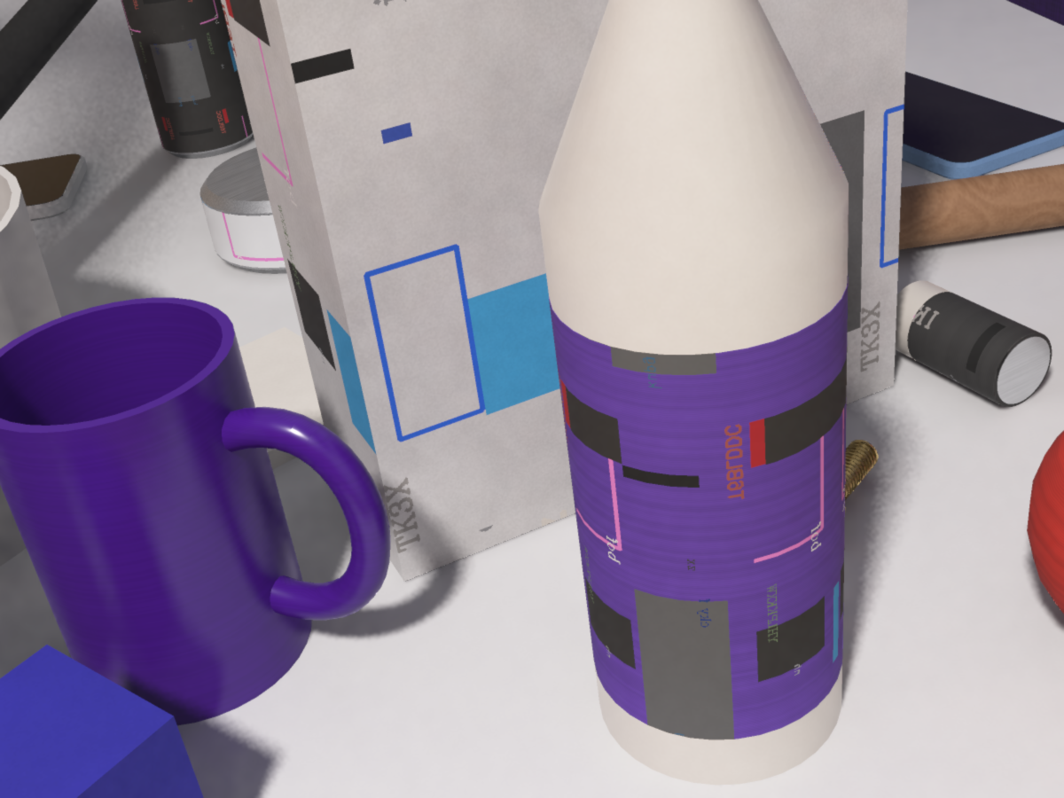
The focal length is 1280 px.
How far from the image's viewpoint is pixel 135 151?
737 millimetres

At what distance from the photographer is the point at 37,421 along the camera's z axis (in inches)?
13.32

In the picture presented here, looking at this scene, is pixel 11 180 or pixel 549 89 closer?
pixel 549 89

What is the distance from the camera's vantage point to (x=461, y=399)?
1.170 feet

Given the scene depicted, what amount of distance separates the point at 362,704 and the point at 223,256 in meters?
0.298

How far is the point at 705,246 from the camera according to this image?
0.747 ft

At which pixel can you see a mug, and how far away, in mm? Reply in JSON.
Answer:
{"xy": [171, 504], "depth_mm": 305}

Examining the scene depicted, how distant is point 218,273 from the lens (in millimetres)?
579

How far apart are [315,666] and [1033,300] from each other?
295 mm

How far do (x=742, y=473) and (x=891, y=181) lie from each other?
0.176m

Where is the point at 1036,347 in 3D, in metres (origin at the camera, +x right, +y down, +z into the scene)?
(0.161, -0.017, 0.408)

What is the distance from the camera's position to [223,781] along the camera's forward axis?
31.9 cm

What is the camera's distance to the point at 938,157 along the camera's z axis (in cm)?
57.5

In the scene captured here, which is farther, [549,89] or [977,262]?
[977,262]

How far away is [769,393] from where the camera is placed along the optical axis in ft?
0.803

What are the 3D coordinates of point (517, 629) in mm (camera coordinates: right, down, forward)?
(-4, 64, 353)

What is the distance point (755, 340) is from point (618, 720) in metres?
0.114

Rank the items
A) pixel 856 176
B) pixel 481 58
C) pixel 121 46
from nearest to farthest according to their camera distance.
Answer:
1. pixel 481 58
2. pixel 856 176
3. pixel 121 46
